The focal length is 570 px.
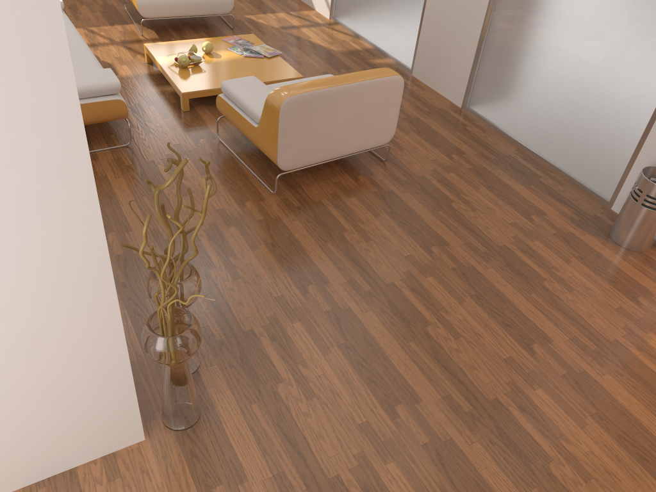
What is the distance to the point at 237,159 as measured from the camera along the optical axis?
3.79 metres

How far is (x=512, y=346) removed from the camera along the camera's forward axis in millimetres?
2711

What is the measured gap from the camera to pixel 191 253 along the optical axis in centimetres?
301

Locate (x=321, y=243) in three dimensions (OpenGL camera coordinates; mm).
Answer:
(-34, 13, -3180)

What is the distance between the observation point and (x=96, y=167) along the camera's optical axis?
11.7 feet

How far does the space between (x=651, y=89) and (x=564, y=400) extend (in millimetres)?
2003

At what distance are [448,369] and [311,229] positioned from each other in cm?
115

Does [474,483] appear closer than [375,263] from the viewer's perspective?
Yes

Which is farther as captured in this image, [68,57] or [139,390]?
[139,390]

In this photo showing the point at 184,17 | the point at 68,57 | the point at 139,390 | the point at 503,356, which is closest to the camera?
the point at 68,57

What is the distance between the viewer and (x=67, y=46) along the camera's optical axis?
1211 millimetres

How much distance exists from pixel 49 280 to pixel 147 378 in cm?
96

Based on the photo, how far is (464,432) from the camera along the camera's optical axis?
2319 millimetres

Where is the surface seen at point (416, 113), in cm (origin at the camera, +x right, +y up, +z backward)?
(72, 107, -459)

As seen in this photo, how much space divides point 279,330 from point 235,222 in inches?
33.7

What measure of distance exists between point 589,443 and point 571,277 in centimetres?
108

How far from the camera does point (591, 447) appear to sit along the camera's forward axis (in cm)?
232

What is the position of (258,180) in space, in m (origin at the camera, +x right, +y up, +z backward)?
(-0.44, 0.41, -3.61)

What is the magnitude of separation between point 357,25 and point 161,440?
15.7ft

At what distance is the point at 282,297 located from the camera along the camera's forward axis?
2.82 metres

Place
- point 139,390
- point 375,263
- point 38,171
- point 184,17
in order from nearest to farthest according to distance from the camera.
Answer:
point 38,171, point 139,390, point 375,263, point 184,17

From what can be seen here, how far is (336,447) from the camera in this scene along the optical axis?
2213mm

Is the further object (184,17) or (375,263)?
(184,17)
